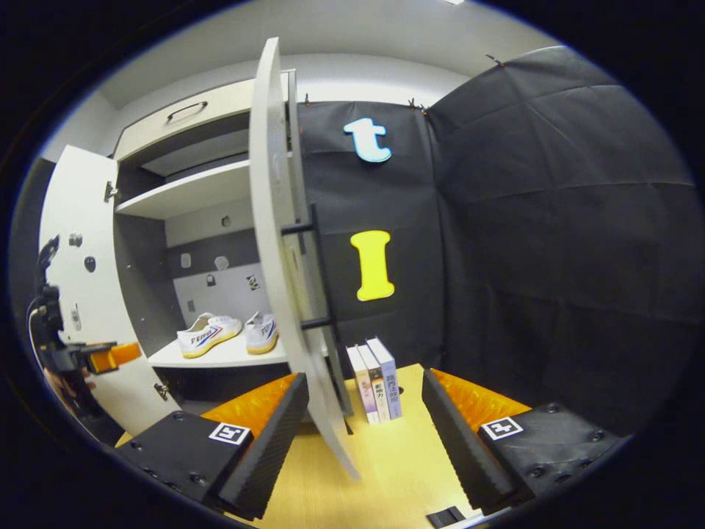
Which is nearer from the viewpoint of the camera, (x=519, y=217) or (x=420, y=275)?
(x=519, y=217)

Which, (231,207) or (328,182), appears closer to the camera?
(231,207)

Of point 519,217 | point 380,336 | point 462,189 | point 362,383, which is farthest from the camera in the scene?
point 380,336

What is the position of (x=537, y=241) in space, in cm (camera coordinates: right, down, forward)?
(56.6, -8.6, 55.4)

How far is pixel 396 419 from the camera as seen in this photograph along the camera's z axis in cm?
50.6

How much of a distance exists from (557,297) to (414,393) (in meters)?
0.559

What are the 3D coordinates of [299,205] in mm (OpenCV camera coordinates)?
(-97, -122, 407)

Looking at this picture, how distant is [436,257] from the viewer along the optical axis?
3.389 feet

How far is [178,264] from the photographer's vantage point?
2.031 ft

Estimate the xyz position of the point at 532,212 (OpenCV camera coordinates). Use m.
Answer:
(0.556, -0.188, 0.552)

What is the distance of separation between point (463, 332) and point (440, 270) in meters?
0.348

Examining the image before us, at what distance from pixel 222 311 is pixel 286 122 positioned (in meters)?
0.637

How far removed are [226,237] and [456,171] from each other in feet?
3.104

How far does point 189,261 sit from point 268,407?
2.392 ft

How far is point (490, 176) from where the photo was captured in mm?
695

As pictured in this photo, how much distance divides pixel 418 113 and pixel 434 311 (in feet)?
4.036

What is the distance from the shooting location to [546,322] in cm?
53.2

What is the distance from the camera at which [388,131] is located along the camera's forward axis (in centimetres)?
99.6

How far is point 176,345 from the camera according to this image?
489mm

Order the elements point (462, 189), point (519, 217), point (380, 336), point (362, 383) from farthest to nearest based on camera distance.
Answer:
1. point (380, 336)
2. point (462, 189)
3. point (519, 217)
4. point (362, 383)

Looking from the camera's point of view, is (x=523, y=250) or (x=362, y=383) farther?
(x=523, y=250)

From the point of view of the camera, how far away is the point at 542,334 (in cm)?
54.4

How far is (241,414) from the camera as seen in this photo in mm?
80
